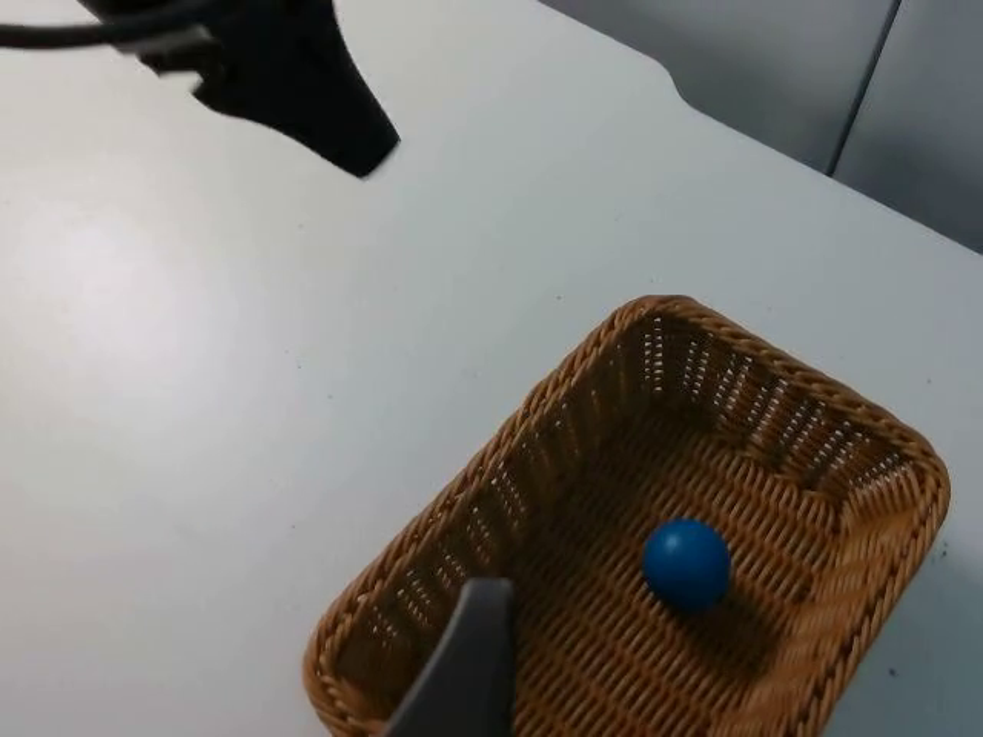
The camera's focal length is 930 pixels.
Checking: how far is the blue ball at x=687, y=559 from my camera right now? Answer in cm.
Approximately 46 cm.
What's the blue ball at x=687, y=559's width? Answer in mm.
Approximately 41 mm.
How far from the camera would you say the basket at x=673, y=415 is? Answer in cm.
Approximately 56 cm.
